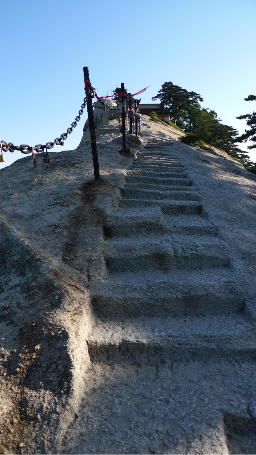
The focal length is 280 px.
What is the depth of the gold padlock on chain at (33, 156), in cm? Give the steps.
Endpoints: (32, 146), (34, 166)
Actual size ≈ 30.8 cm
Size in the image = √((34 - 32)² + (166 - 146)²) = 20 px
Depth = focal length × actual size / size in the image = 280 × 30.8 / 20 = 431.2 cm
